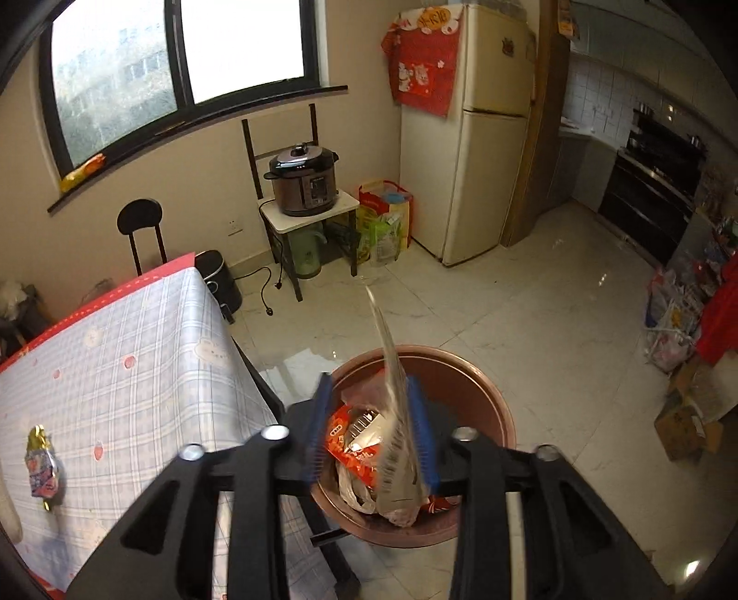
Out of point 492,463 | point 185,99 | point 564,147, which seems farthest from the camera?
point 564,147

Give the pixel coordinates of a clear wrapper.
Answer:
(392, 416)

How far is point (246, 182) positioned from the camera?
1233 mm

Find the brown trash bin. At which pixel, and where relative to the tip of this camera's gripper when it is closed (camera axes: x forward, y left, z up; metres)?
(485, 383), offset (0.211, -0.153, -0.064)

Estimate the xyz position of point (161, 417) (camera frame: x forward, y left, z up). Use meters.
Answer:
(0.271, 0.261, -0.141)

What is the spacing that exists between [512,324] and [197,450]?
1435 mm

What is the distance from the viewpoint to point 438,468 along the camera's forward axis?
65 mm

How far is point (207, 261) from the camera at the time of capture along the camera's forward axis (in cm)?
124.4

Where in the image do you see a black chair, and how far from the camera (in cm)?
[139, 222], 75.5 cm

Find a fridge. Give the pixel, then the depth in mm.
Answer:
[485, 139], 1023 mm

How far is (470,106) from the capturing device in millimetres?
885

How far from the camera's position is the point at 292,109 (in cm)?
109.3

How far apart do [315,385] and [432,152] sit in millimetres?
1190

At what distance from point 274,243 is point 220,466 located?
158.9 cm

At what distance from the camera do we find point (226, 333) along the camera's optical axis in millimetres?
406

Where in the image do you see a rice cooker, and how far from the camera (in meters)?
(302, 180), 0.999 meters

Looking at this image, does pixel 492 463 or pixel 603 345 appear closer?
pixel 492 463

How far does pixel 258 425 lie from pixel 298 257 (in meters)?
1.189

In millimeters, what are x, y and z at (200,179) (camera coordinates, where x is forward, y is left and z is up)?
(1079, 785, 601)

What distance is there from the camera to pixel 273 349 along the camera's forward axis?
122.5cm

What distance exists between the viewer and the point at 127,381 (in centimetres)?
30.8

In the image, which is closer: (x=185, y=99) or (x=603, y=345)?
(x=185, y=99)
